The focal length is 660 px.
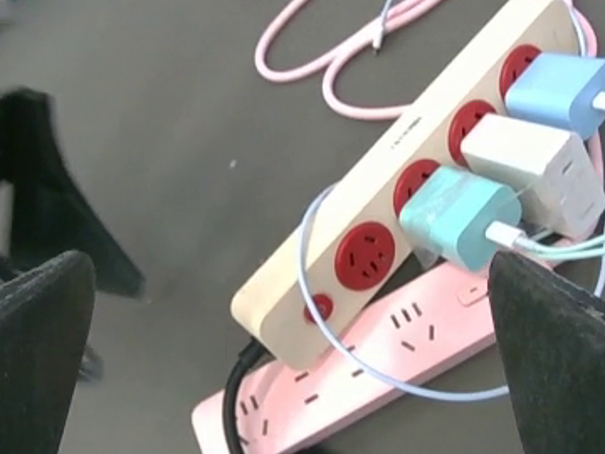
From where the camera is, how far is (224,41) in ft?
1.644

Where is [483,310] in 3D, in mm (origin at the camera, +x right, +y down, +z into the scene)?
(90, 41, 332)

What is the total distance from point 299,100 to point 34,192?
188mm

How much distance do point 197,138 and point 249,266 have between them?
4.42 inches

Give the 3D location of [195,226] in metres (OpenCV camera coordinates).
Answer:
(-0.071, -0.001, 0.443)

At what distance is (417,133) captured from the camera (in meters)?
0.341

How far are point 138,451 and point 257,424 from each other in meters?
0.091

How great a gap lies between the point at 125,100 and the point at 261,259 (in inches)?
7.51

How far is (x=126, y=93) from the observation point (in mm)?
515

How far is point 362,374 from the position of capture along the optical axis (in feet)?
1.112

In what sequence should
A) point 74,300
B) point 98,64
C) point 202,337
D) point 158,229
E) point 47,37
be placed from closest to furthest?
point 74,300 → point 202,337 → point 158,229 → point 98,64 → point 47,37

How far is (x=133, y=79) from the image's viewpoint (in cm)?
51.8

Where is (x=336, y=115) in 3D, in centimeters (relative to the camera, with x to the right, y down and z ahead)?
(2.3, -7.5, 43.9)

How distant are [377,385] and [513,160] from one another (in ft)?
0.426

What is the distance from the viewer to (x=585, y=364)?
10.1cm

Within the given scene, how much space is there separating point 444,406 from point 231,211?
184mm

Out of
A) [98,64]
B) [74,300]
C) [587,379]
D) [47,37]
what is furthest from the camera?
[47,37]

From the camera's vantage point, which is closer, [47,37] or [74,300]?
[74,300]

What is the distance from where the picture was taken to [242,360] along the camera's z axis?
1.142 ft

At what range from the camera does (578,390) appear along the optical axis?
10.4cm

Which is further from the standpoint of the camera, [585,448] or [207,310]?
[207,310]

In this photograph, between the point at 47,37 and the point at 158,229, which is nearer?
the point at 158,229

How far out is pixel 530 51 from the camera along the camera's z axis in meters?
0.352
